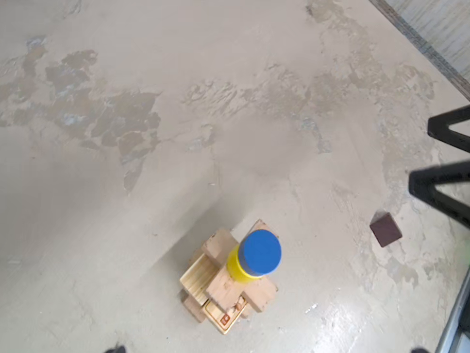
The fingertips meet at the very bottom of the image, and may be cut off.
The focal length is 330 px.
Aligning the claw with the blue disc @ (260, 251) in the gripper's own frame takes 0.1in to the left and 3.4in down.
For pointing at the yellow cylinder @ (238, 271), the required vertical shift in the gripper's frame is down.
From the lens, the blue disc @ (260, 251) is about 9.6in away.
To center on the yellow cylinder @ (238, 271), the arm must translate left.
